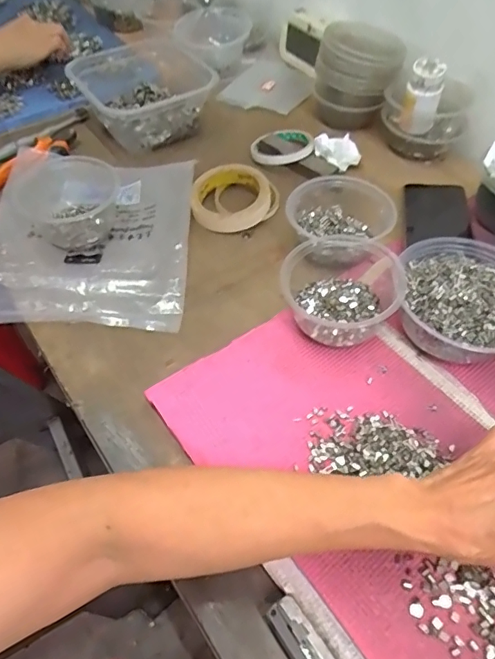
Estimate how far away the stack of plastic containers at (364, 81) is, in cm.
70.8
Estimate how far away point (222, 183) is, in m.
0.593
